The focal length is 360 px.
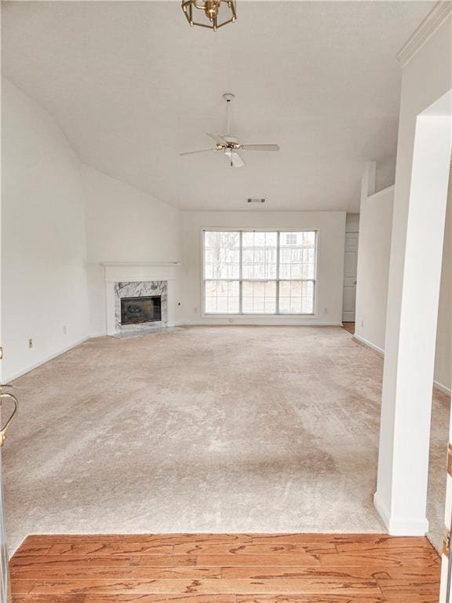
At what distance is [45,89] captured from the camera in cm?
409

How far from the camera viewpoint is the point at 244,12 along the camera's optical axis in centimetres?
277

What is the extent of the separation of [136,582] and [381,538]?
119 cm

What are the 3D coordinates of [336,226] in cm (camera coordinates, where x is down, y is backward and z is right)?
(-164, -779, 242)

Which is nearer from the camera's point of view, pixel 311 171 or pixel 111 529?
pixel 111 529

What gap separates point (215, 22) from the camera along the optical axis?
2.06 metres

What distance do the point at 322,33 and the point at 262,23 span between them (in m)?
0.52

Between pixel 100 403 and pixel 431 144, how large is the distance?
3.32 meters

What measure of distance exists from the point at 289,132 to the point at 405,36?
1970 mm

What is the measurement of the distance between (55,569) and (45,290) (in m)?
3.86

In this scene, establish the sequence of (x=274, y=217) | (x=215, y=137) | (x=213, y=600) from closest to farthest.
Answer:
1. (x=213, y=600)
2. (x=215, y=137)
3. (x=274, y=217)

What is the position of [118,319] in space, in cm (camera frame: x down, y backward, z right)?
(35, -683, -207)

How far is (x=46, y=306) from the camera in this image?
15.9ft

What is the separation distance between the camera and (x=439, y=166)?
1.62 m

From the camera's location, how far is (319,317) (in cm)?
799

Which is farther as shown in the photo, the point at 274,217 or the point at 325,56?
the point at 274,217

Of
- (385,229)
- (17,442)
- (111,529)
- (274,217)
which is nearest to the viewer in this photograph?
(111,529)

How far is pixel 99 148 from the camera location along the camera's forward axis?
17.9ft

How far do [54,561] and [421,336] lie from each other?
2020mm

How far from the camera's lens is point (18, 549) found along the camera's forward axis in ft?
5.61

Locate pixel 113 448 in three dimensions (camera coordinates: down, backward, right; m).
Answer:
(1.08, -2.61, -0.83)

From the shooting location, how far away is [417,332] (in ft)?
5.62

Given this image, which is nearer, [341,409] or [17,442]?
[17,442]
